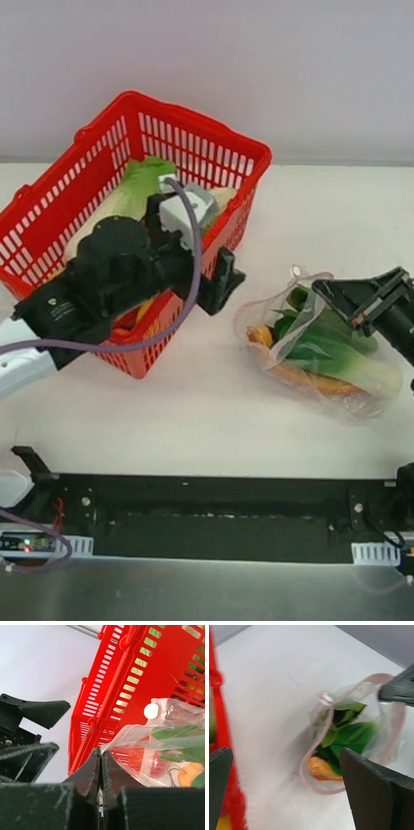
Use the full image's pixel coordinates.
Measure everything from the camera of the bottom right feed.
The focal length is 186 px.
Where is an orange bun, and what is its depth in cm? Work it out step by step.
Position in the image: (322, 770)
Endpoints: (309, 759), (332, 781)
Span in pixels = sqrt((332 - 309)^2 + (781 - 759)^2) = 32 px
Real span: about 5.2 cm
Depth = focal length * real span / span in pixels = 186 * 5.2 / 32 = 30.2 cm
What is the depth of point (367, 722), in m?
0.365
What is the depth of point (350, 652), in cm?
60.0
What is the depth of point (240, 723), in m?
0.481
